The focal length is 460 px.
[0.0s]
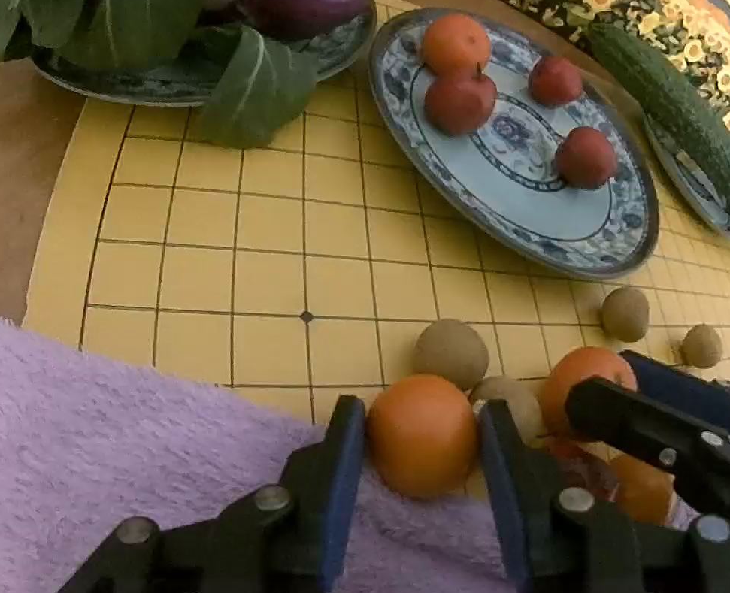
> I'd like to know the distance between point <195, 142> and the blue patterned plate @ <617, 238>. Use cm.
Best guess: 19.8cm.
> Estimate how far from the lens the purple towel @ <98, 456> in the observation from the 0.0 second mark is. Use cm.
Looks like 10.1cm.
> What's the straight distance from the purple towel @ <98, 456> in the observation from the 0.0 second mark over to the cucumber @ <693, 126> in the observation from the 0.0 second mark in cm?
Roughly 37.7cm.
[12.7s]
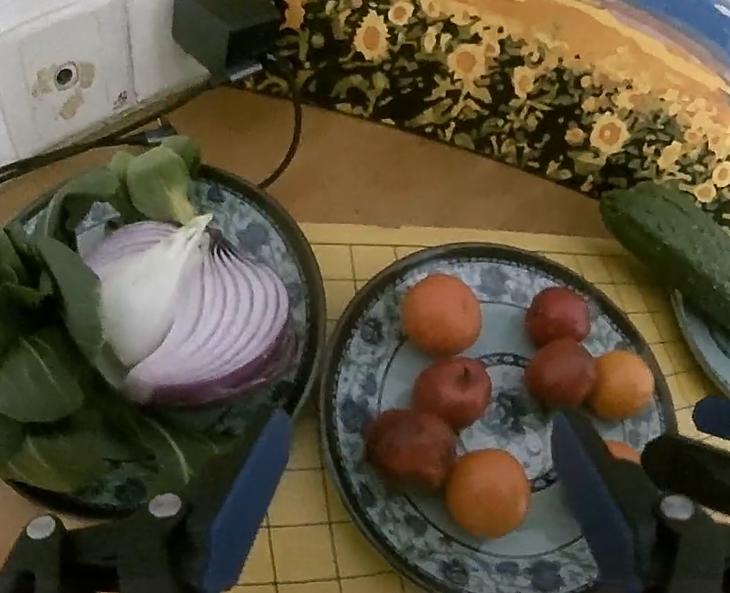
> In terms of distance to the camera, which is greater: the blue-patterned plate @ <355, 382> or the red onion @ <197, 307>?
The blue-patterned plate is further away.
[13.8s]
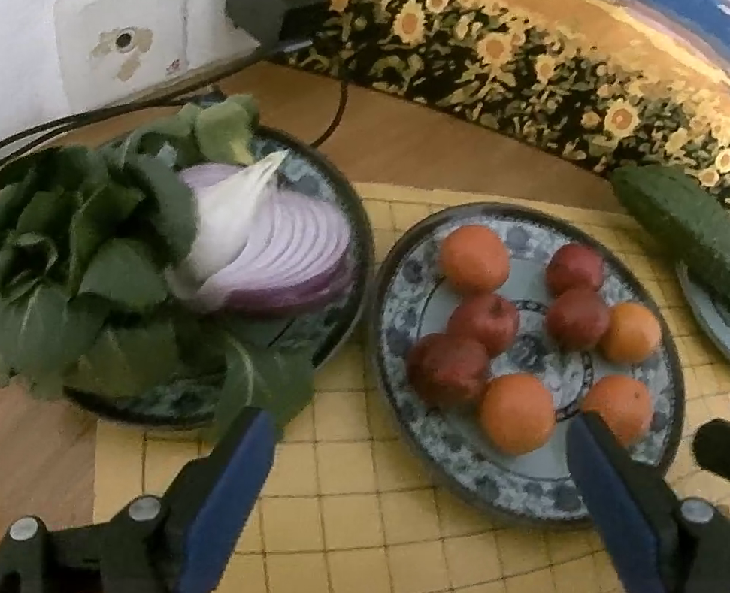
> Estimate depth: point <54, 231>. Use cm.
The camera is 12.4cm from point <54, 231>.
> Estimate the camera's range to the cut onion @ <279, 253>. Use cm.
Looks like 16.3cm.
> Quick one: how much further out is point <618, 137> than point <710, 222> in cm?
5.7cm, approximately.
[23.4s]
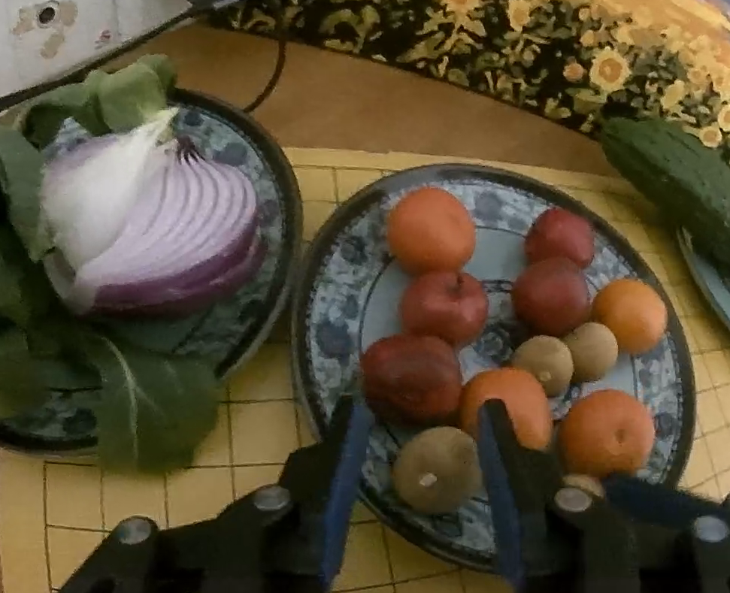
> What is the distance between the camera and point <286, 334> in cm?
Approximately 16.9cm.
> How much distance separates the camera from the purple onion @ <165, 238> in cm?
11.9cm.
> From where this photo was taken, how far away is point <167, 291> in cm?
The depth is 11.5cm.
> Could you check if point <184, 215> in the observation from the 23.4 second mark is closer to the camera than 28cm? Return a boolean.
True
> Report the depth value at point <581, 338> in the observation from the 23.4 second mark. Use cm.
The camera is 16.0cm from point <581, 338> in the observation from the 23.4 second mark.
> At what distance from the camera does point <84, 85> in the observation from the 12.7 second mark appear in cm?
Maybe 22.4cm.
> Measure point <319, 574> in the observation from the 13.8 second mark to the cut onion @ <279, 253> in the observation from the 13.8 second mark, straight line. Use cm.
Close to 12.1cm.
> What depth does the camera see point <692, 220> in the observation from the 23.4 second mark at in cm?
Maybe 20.9cm.
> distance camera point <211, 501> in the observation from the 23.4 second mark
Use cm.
Looks like 13.4cm.
